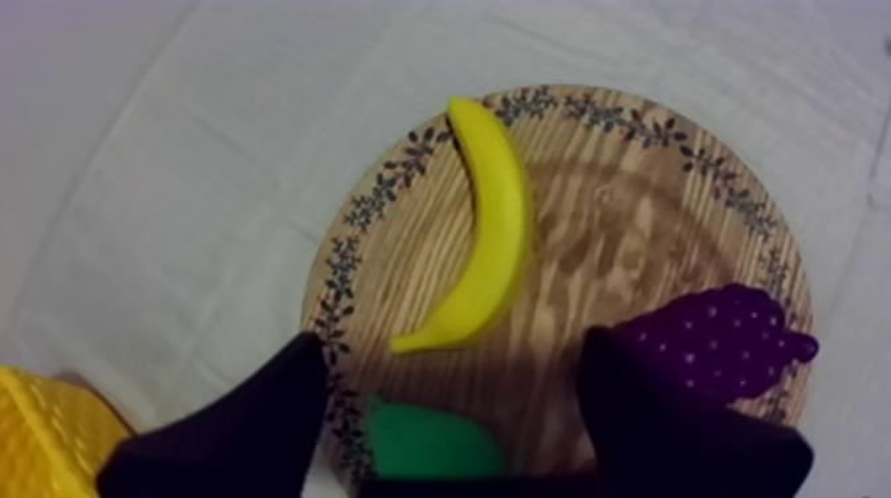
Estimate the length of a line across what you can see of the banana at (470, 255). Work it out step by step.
Actual span ~ 13.2 cm
Edges: (448, 346), (502, 125)
Span in pixels = sqrt((502 - 448)**2 + (346 - 125)**2) = 228 px
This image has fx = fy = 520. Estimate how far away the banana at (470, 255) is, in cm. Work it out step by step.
Depth = focal length * actual span / span in pixels = 520 * 13.2 / 228 = 30.1 cm
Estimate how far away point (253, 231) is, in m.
0.345
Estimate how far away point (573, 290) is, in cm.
30.6
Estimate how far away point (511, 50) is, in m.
0.337
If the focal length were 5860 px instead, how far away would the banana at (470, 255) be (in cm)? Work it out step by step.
Depth = focal length * actual span / span in pixels = 5860 * 13.2 / 228 = 339.3 cm
